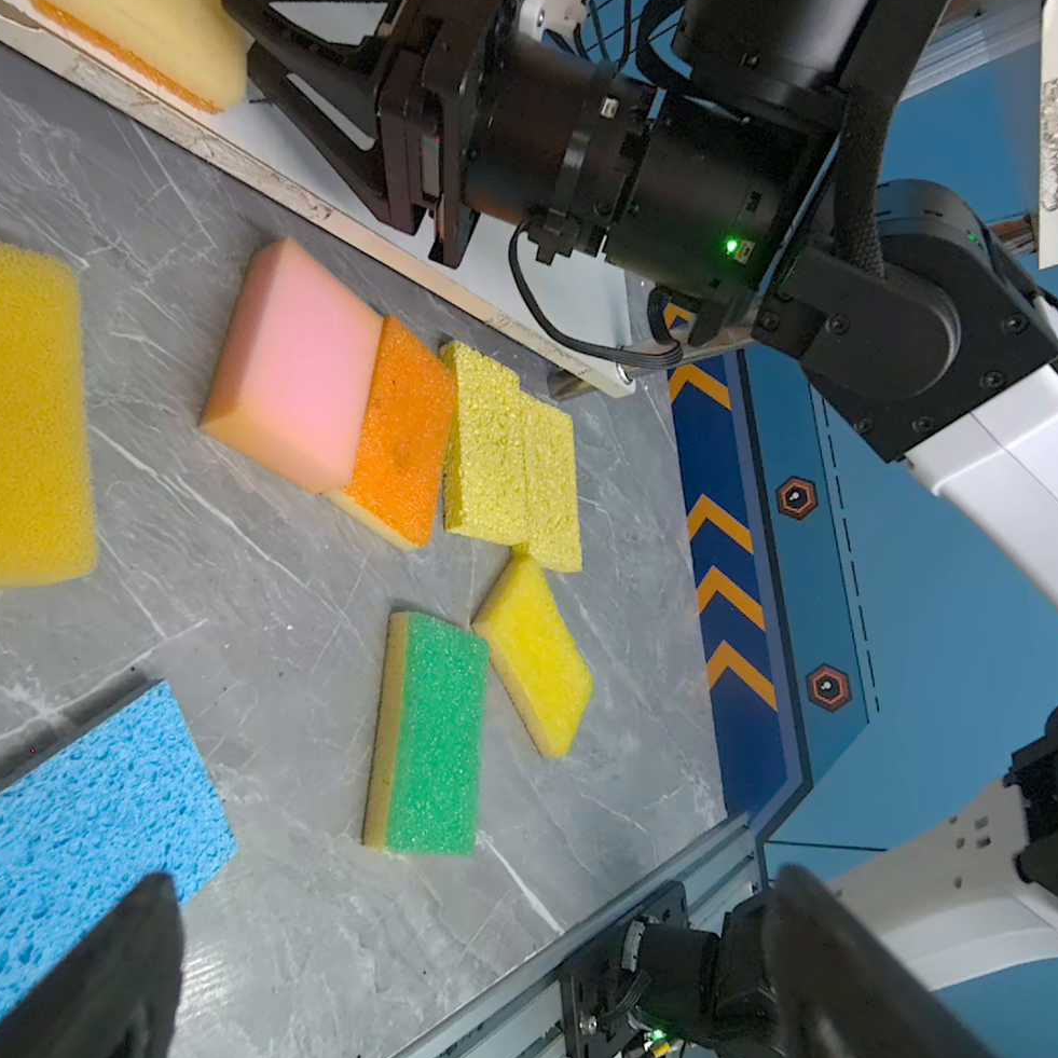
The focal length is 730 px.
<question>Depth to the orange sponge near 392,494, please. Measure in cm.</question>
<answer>40.4 cm</answer>
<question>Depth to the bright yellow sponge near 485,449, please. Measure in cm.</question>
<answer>49.1 cm</answer>
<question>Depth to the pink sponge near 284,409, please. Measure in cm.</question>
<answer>33.9 cm</answer>
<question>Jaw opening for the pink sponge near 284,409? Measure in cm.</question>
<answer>7.5 cm</answer>
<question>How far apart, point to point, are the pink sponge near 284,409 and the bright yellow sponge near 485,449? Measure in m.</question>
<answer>0.180 m</answer>
